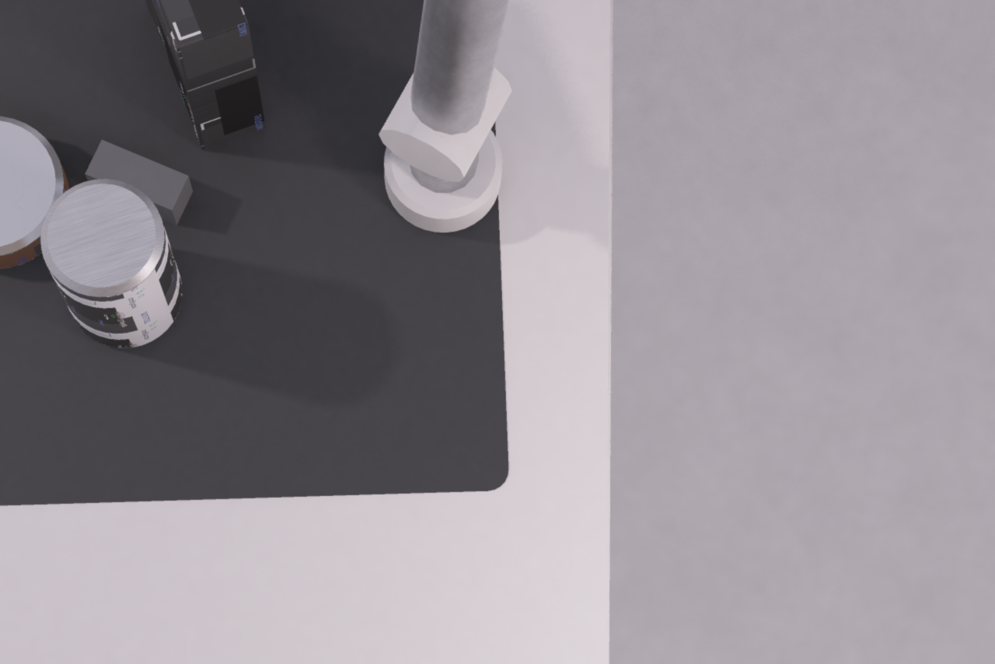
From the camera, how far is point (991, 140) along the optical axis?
2234mm

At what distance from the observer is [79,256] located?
1.34 meters

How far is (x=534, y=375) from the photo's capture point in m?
1.46

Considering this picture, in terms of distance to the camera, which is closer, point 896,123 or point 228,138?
point 228,138

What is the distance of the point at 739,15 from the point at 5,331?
3.231 ft

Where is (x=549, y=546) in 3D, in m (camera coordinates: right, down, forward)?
(0.030, 0.122, 1.438)

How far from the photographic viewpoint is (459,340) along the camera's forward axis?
57.69 inches

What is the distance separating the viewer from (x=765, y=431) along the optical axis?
2161 mm

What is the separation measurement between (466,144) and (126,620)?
0.33 metres

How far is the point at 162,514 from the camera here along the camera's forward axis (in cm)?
143.4

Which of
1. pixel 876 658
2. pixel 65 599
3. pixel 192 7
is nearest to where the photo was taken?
pixel 192 7

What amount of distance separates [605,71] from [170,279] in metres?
0.30

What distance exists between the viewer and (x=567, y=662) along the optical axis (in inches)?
55.96

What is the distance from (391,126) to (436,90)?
76 millimetres

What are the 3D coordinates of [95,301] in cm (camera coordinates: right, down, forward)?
(-21.6, -1.7, 135.2)

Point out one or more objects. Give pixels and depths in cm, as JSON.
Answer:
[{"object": "block", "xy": [144, 176], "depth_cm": 145.2}]

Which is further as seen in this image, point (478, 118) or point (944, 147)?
point (944, 147)

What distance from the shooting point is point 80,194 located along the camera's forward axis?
1352 mm
